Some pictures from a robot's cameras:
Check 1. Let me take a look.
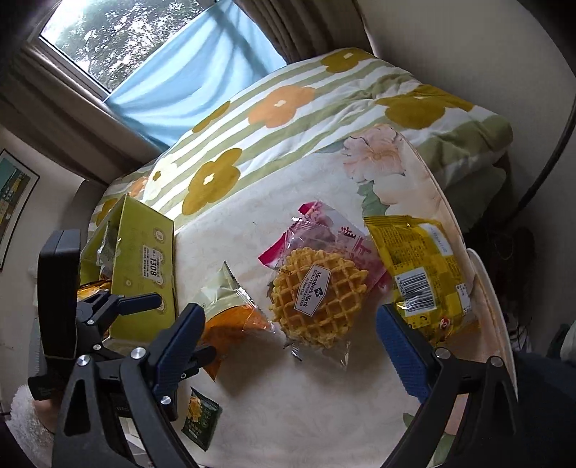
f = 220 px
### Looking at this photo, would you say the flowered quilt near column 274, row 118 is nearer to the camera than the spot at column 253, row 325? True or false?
False

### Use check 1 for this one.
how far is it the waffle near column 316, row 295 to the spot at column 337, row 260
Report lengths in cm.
3.5 cm

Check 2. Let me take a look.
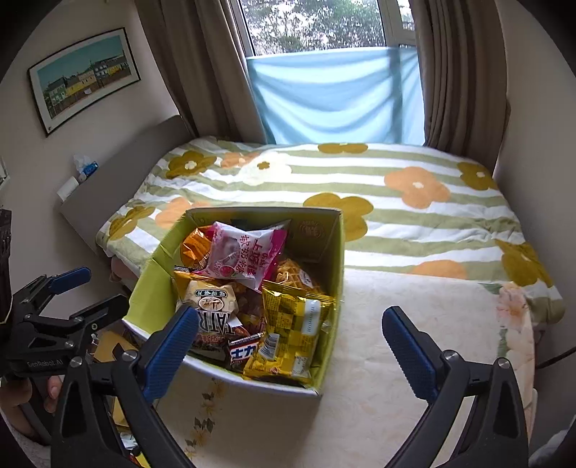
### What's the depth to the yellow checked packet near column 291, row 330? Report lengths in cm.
24.0 cm

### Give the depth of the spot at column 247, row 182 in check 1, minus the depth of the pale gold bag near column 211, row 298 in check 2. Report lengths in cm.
37.7 cm

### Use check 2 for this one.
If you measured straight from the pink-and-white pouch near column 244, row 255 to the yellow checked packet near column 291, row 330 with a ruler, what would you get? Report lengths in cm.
12.4 cm

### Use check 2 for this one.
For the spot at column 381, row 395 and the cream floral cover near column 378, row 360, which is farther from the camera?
The cream floral cover near column 378, row 360

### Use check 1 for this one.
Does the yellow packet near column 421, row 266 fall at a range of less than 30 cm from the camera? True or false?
True

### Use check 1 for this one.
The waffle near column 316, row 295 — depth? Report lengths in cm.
17.6 cm

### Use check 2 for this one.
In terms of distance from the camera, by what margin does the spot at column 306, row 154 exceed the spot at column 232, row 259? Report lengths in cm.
78.5 cm

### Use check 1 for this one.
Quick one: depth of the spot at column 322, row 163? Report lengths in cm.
29.2 cm

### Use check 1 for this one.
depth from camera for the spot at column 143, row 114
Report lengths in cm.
108.4 cm

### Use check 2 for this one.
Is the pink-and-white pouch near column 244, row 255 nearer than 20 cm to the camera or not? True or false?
False

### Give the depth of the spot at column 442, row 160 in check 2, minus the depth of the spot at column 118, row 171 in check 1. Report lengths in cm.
-40.0 cm

